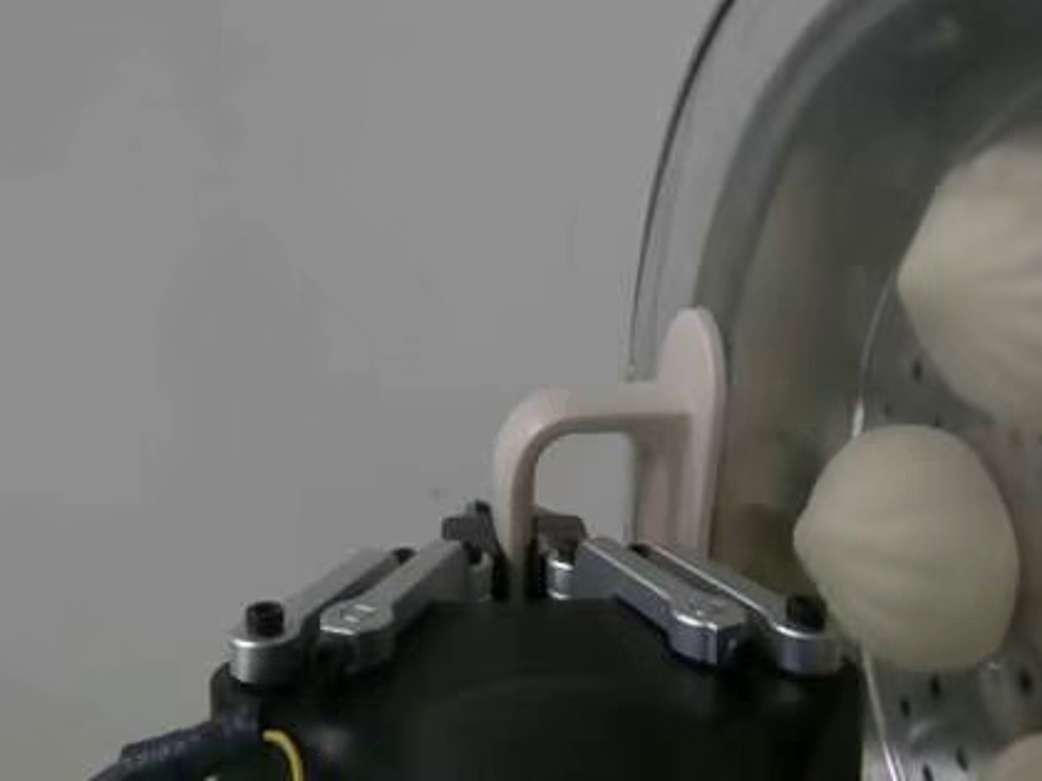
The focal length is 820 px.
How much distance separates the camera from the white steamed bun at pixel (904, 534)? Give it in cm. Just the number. 24.6
